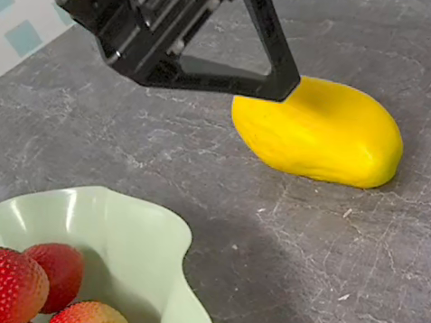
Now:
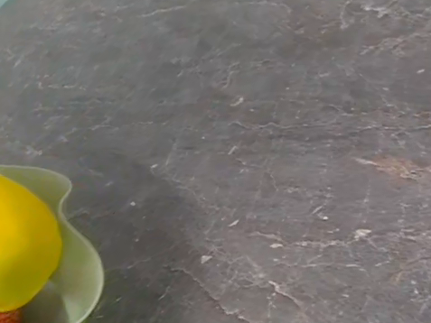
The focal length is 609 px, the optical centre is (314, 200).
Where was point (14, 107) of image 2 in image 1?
[120, 110]
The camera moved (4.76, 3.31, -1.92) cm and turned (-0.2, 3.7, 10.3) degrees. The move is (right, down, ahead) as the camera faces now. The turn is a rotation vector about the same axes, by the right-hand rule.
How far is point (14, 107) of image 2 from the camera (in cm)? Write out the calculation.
Match in image 1: (120, 110)
Lens distortion: small, but non-square pixels can throw off triangulation
Estimated depth: about 50.3 cm
